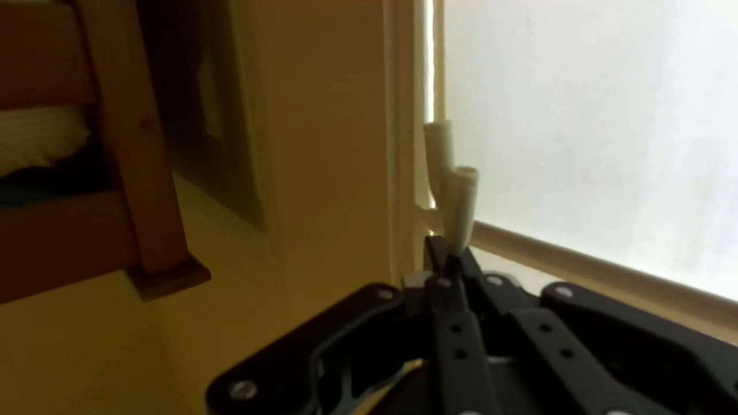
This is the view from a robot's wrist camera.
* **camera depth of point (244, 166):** 46.6 centimetres
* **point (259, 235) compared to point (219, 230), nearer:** Point (259, 235)
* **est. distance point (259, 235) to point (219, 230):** 15.1 centimetres
